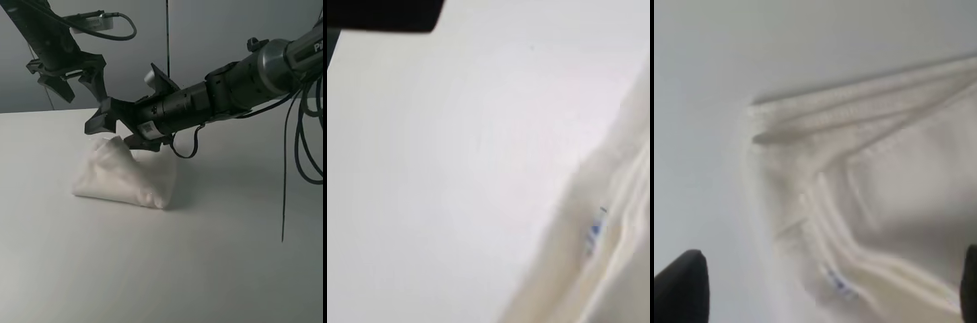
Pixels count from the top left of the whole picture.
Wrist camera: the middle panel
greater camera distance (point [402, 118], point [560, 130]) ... point [402, 118]
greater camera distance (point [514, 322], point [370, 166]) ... point [370, 166]
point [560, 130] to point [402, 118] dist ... 18 centimeters
